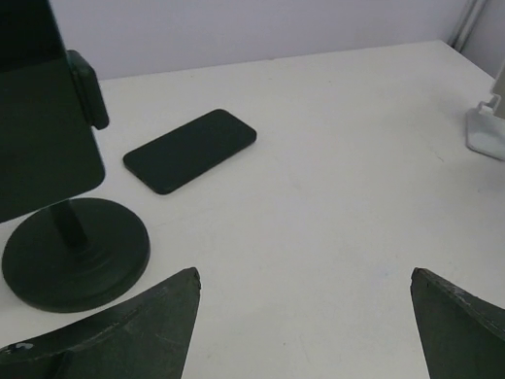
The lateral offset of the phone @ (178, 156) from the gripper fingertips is 143 millimetres to the left.
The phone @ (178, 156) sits 417 millimetres from the camera.
